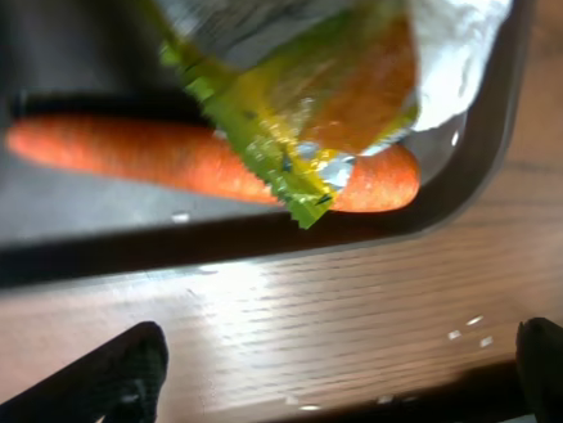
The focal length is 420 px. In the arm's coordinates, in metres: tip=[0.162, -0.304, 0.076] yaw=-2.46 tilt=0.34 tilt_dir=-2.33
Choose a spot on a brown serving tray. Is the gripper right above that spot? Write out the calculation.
Brown serving tray: pixel (54, 225)
Spot straight below the gripper: (272, 199)
Error right in the image ≈ -0.076 m
Error up in the image ≈ 0.000 m
Image right, in the arm's axes = (cos(yaw), sin(yaw)) = (cos(-2.46), sin(-2.46)) = (-0.777, -0.630)
Image up, in the arm's axes = (-sin(yaw), cos(yaw)) = (0.630, -0.777)
Move = error right × image right + error up × image up = -0.076 × (-0.777, -0.630) + 0.000 × (0.630, -0.777) = (0.059, 0.048) m
New position = tip + move = (0.162, -0.304) + (0.059, 0.048) = (0.221, -0.256) m
Distance to move = √(0.059² + 0.048²) = 0.076 m
Lined up (within 0.02 m)? 0.076 ≥ 0.02, so no
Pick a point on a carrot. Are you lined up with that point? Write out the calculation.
Carrot: pixel (161, 153)
Spot straight below the gripper: (272, 199)
Error right in the image ≈ -0.036 m
Error up in the image ≈ 0.028 m
Image right, in the arm's axes = (cos(yaw), sin(yaw)) = (cos(-2.46), sin(-2.46)) = (-0.777, -0.630)
Image up, in the arm's axes = (-sin(yaw), cos(yaw)) = (0.630, -0.777)
Move = error right × image right + error up × image up = -0.036 × (-0.777, -0.630) + 0.028 × (0.630, -0.777) = (0.046, 0.001) m
New position = tip + move = (0.162, -0.304) + (0.046, 0.001) = (0.208, -0.303) m
Distance to move = √(0.046² + 0.001²) = 0.046 m
Lined up (within 0.02 m)? 0.046 ≥ 0.02, so no
